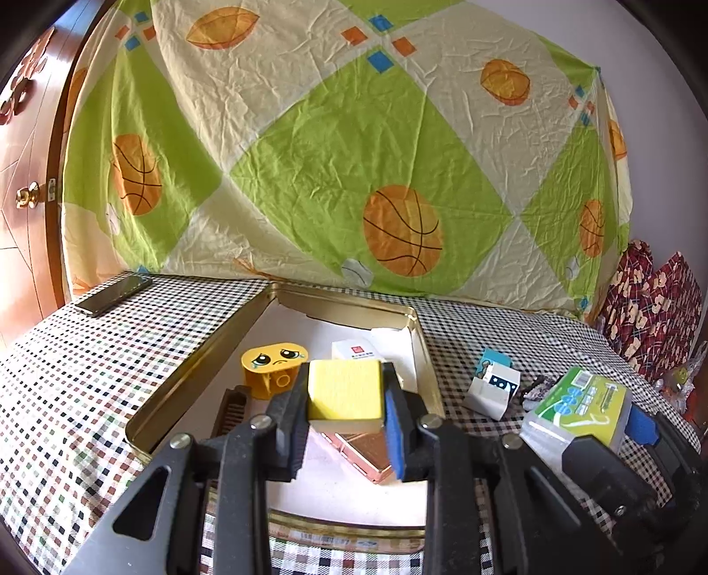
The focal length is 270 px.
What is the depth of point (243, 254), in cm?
46.1
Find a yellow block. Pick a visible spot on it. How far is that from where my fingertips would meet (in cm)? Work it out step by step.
Where the fingertips would meet: pixel (345, 372), depth ≈ 13.1 cm
Yellow block: pixel (345, 390), depth ≈ 9.6 cm
Ahead = object depth - fingertip depth = 9.6 - 13.1 = -3.5 cm
Right of the fingertips ≈ 0.0 cm
Down from the fingertips ≈ -0.2 cm
Distance = √(ahead² + right² + down²) = √((-3.5)² + 0.0² + (-0.2)²) = 3.5 cm
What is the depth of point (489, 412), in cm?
23.0
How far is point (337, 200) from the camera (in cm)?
41.9
